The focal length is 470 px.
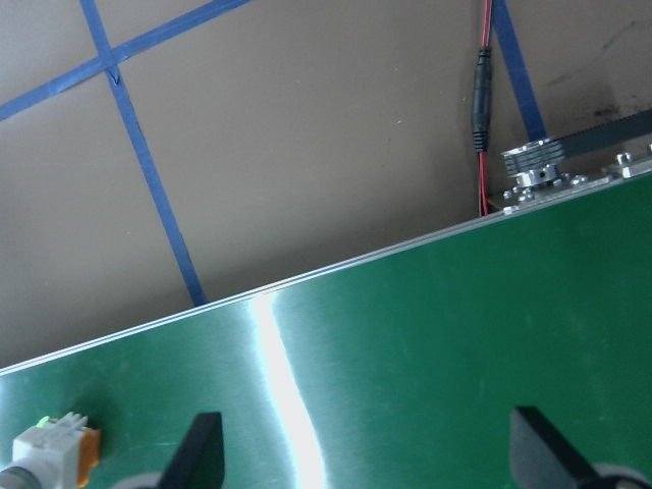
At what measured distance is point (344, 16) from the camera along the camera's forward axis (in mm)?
288

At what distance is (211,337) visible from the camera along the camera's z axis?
10.31 inches

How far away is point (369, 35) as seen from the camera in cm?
28.8

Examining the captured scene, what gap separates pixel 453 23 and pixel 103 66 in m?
0.23

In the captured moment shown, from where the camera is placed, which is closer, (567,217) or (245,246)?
(567,217)

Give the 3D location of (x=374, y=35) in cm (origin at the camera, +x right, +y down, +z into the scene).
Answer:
(2.7, -12.7, 28.7)

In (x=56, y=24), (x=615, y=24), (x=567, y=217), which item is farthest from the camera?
(x=56, y=24)

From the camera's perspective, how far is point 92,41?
31.7cm

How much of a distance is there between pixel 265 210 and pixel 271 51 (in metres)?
0.10

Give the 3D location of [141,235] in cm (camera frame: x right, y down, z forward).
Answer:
(-13.4, -0.6, 33.4)

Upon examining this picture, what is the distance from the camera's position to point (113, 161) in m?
0.33

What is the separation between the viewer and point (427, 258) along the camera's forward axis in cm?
23.4

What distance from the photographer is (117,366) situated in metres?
0.28

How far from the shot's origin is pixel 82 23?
31.6 centimetres

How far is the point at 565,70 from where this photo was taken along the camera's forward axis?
0.896 ft

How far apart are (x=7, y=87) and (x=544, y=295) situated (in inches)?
14.78

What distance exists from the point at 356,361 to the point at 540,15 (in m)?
0.22

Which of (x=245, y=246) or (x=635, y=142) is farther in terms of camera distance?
(x=245, y=246)

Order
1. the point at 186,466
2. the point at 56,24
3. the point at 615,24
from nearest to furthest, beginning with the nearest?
the point at 186,466, the point at 615,24, the point at 56,24

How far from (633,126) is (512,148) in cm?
6.9

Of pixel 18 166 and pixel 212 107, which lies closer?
pixel 212 107

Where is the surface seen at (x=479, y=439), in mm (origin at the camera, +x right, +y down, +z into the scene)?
(78, 102, 245)

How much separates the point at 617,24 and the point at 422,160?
131mm
